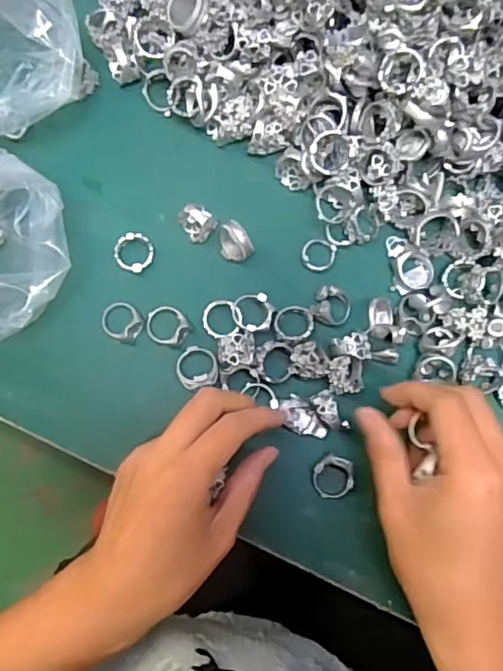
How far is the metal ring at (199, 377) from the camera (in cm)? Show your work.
Edges: (194, 345), (194, 391)
Physical span ≈ 2.7 cm
Apparent span = 391 - 345 = 46 px
Focal length ≈ 570 px
Distance = focal length × physical span / apparent span = 570 × 2.7 / 46 = 33.5 cm
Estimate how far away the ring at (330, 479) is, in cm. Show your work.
Edges: (332, 454), (332, 500)
Physical span ≈ 2.6 cm
Apparent span = 500 - 454 = 46 px
Distance = focal length × physical span / apparent span = 570 × 2.6 / 46 = 32.2 cm
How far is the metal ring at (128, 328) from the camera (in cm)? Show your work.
Edges: (100, 322), (144, 322)
Physical span ≈ 2.7 cm
Apparent span = 144 - 100 = 44 px
Distance = focal length × physical span / apparent span = 570 × 2.7 / 44 = 35.0 cm
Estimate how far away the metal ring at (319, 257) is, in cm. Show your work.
Edges: (300, 255), (336, 255)
Physical span ≈ 2.2 cm
Apparent span = 336 - 300 = 36 px
Distance = focal length × physical span / apparent span = 570 × 2.2 / 36 = 34.8 cm
